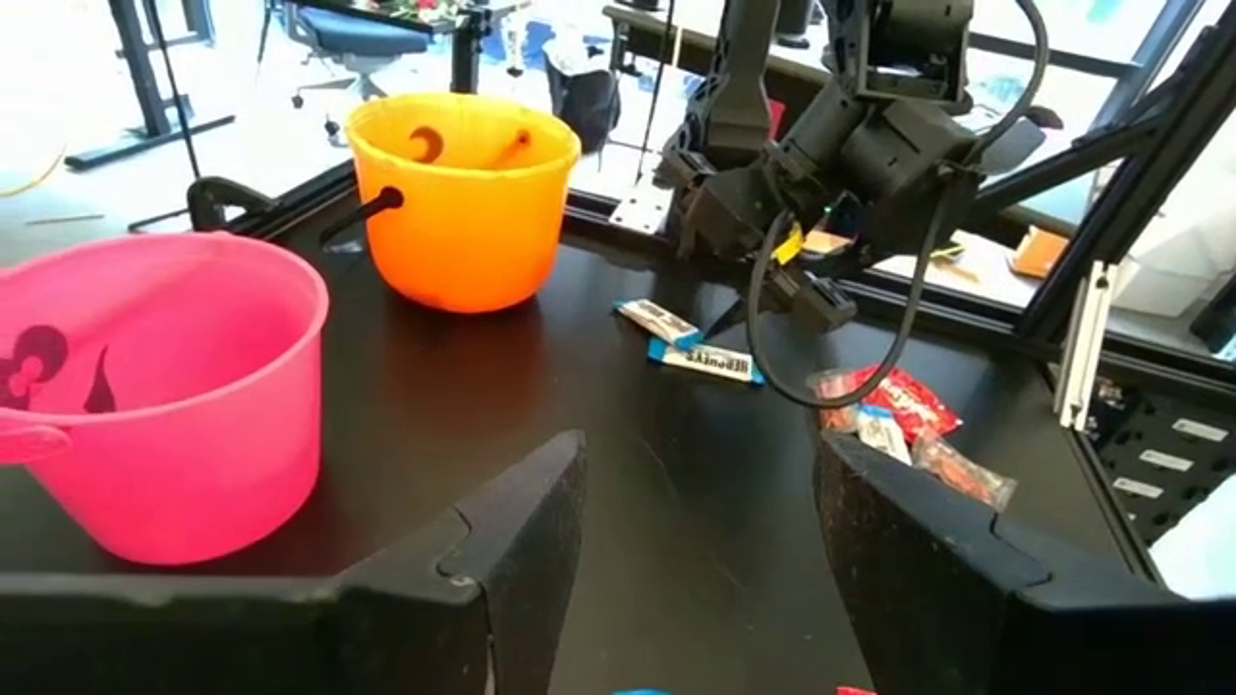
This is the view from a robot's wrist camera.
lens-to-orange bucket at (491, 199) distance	0.429 m
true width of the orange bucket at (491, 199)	0.148 m
